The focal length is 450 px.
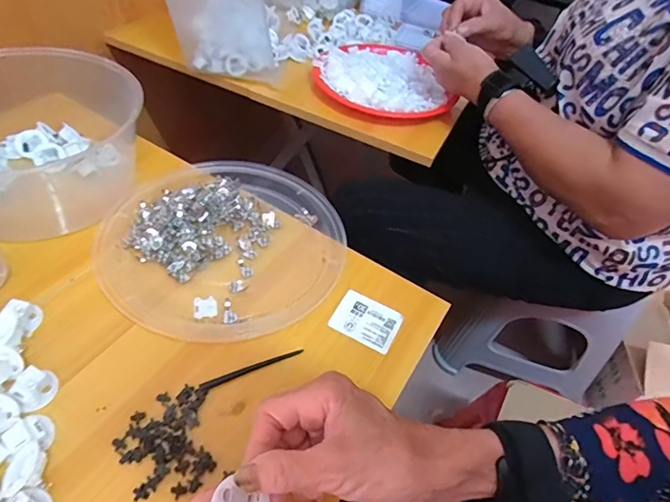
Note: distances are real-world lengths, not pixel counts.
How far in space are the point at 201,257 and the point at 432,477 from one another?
284mm

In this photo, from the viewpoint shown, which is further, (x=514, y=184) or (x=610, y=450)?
(x=514, y=184)

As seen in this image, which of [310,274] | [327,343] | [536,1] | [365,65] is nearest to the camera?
[327,343]

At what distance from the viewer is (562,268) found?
0.59m

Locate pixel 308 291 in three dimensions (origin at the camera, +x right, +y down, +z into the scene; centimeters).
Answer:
(-2.6, 3.9, 42.4)

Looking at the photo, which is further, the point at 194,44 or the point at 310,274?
the point at 194,44

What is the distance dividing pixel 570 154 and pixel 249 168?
0.36 metres

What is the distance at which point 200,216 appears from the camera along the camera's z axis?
0.46 m

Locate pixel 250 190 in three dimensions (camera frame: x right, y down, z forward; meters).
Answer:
(-0.096, -0.068, 0.502)

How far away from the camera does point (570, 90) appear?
52.9 cm

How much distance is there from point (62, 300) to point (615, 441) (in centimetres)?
42.0

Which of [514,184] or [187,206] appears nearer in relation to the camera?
[187,206]

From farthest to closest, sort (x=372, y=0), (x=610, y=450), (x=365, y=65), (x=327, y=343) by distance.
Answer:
(x=372, y=0) > (x=365, y=65) > (x=327, y=343) > (x=610, y=450)

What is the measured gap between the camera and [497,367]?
0.86 meters

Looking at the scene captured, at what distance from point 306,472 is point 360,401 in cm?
5.0

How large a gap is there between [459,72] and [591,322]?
0.46 metres

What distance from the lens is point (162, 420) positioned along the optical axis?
1.075 feet

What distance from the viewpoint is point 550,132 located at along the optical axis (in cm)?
51.7

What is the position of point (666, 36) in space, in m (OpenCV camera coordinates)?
(0.314, -0.204, 0.433)

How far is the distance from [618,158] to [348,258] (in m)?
0.29

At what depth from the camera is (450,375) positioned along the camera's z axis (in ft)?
2.95

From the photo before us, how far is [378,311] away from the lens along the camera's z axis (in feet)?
1.39

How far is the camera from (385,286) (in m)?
0.44
